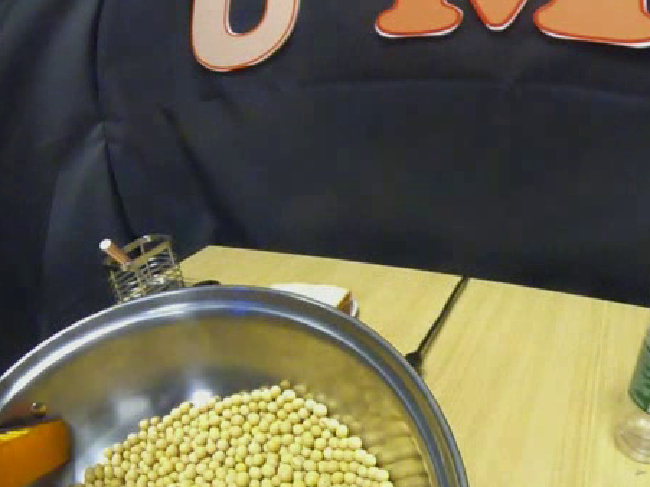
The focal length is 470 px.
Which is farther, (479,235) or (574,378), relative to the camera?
(479,235)

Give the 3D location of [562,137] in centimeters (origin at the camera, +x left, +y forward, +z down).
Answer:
(-26.2, 50.9, -16.0)

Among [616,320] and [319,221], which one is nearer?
[616,320]

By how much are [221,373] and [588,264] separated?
49.8 cm

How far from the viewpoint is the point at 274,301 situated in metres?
0.214

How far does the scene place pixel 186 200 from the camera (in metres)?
0.787

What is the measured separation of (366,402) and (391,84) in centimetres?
52.9

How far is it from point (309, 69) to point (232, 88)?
0.121 metres

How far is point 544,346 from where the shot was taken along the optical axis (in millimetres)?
411

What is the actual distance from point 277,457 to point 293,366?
0.048m

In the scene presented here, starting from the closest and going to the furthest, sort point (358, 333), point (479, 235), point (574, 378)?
point (358, 333) < point (574, 378) < point (479, 235)

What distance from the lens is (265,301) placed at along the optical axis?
21.6cm

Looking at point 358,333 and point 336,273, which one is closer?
point 358,333

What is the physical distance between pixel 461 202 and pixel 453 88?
17.4 centimetres

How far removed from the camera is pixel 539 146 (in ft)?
1.735

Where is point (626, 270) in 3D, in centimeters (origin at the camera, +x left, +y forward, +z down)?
(-37.4, 51.6, 1.9)

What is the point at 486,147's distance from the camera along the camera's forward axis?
56.6cm

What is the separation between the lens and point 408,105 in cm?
60.1

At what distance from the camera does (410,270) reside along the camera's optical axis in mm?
636

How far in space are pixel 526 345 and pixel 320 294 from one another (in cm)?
22.9

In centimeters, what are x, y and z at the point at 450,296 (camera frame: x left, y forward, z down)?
(-14.8, 54.4, 6.9)

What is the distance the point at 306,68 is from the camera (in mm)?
649

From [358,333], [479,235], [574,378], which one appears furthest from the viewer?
[479,235]
